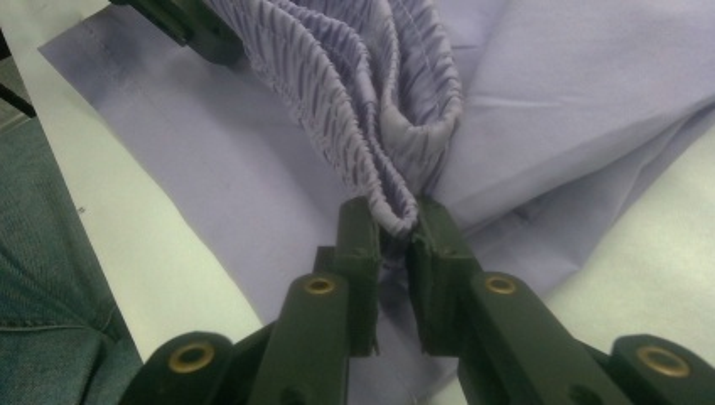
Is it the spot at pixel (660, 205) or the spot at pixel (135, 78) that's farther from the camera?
the spot at pixel (135, 78)
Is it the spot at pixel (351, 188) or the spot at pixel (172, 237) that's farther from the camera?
the spot at pixel (172, 237)
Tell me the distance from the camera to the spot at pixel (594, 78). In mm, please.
I'd say 114mm.
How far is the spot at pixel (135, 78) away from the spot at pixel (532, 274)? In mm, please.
About 192mm.
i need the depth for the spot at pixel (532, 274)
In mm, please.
That's 118mm.
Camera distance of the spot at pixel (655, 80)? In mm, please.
It's 126mm away.
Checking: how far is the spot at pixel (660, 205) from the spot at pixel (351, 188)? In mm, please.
About 112mm.
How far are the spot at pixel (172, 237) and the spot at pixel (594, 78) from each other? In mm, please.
Straight line: 160mm.
